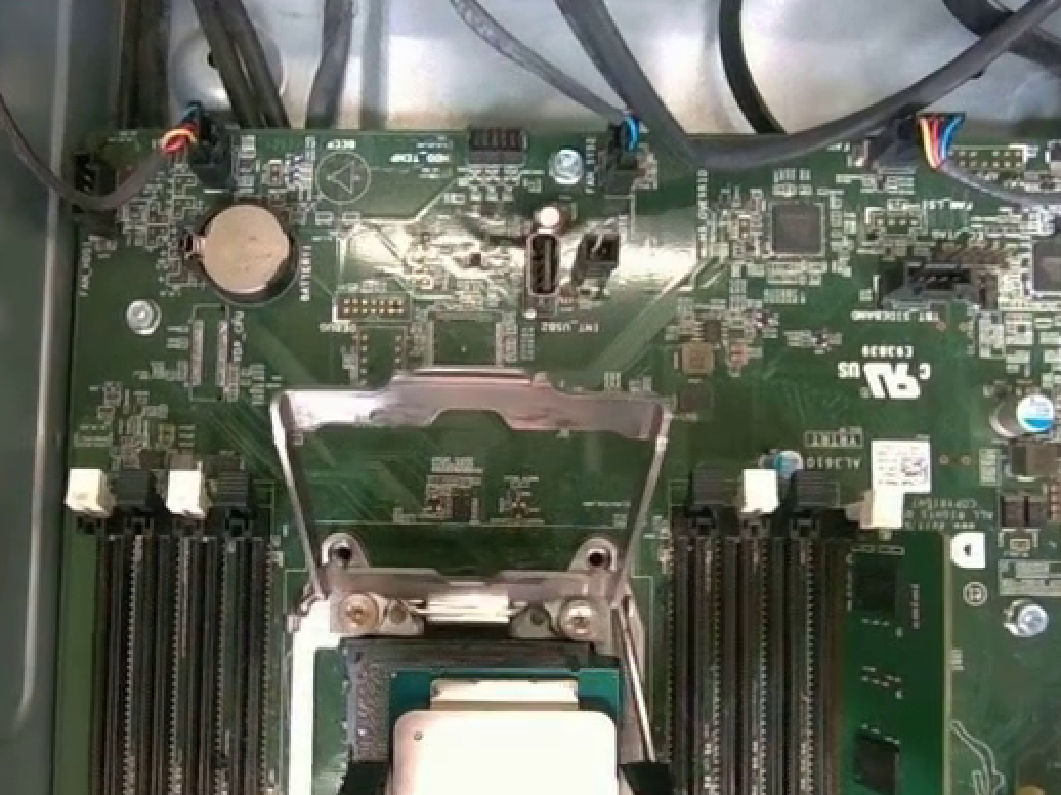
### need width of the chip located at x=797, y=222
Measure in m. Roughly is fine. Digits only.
0.01

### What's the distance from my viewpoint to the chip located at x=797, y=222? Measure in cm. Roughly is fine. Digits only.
18

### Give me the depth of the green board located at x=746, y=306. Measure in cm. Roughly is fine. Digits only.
18

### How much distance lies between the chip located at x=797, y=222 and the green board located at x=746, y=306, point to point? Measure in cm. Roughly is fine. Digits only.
2

